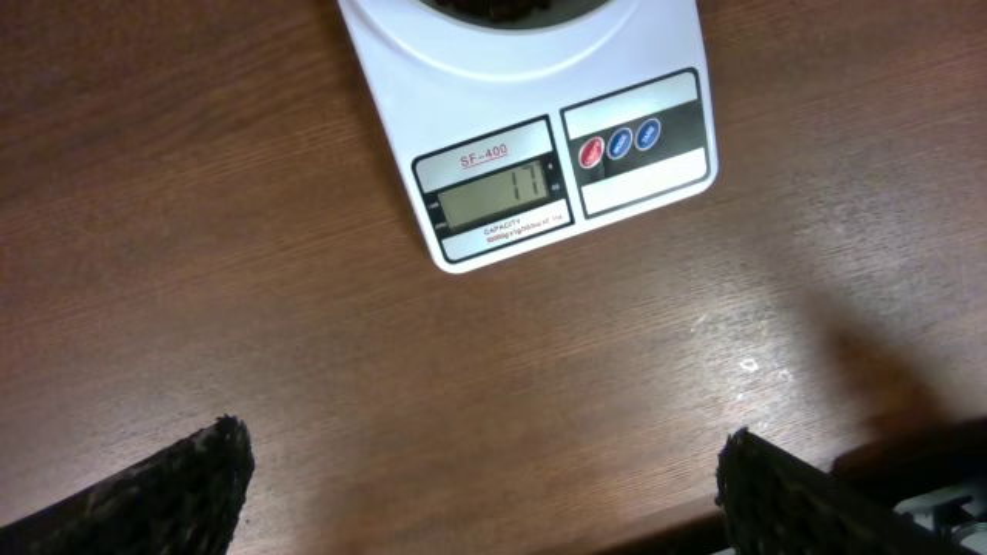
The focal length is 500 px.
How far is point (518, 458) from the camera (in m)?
0.305
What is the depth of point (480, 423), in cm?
29.7
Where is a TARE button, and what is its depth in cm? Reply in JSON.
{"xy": [619, 147], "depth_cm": 24.3}
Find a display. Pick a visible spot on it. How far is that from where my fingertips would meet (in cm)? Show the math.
Where the fingertips would meet: pixel (488, 455), depth ≈ 9.5 cm
Display: pixel (509, 190), depth ≈ 24.4 cm
Forward = object depth − fingertip depth = 24.4 − 9.5 = 14.9 cm
Right of the fingertips ≈ 0.9 cm
Down from the fingertips ≈ -7.6 cm
Distance = √(forward² + right² + down²) = √(14.9² + 0.9² + (-7.6)²) = 16.8 cm
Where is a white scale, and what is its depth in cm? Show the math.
Position in the image: (546, 110)
Opposite edges: (390, 140), (701, 36)
Size in the image = √((701 − 390)² + (140 − 36)²) = 328 px
Physical size ≈ 15.2 cm
Distance from the camera = focal length × physical size / size in the image = 500 × 15.2 / 328 = 23.2 cm
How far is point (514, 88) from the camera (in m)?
0.227
